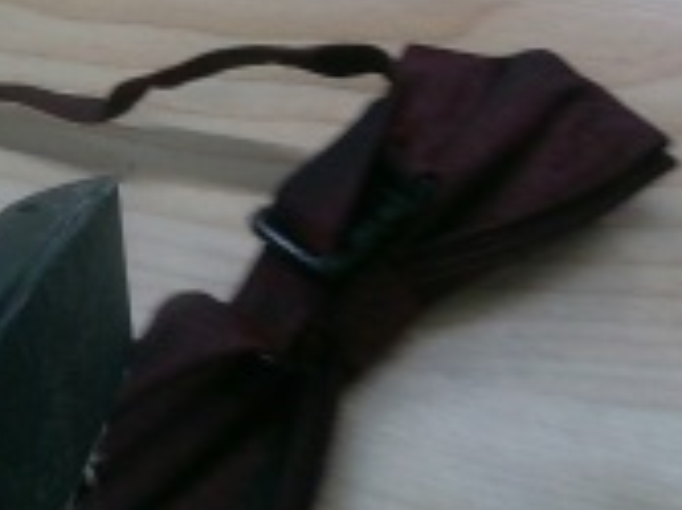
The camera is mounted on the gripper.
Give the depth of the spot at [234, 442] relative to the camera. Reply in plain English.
I'd say 5.5 inches.

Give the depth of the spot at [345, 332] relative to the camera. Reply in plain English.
I'd say 5.8 inches.

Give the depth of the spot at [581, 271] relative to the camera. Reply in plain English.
I'd say 6.2 inches.

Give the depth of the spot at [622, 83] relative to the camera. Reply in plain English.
I'd say 6.9 inches.

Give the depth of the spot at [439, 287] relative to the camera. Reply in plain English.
I'd say 6.0 inches.

